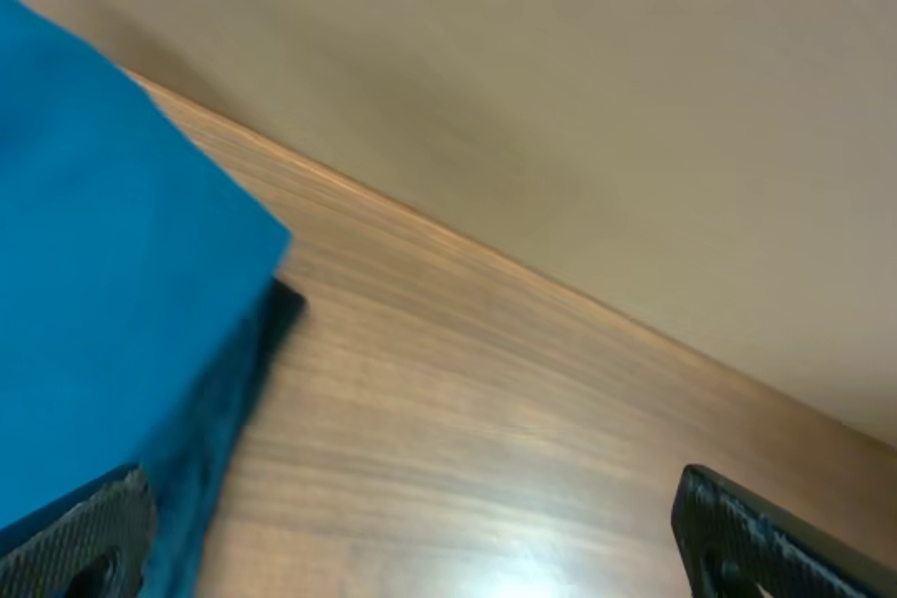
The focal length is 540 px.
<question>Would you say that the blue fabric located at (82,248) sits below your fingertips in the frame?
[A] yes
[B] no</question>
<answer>[B] no</answer>
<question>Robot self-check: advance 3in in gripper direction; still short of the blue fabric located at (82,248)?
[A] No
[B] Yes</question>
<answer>[B] Yes</answer>
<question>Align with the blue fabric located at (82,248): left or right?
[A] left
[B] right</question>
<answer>[A] left</answer>
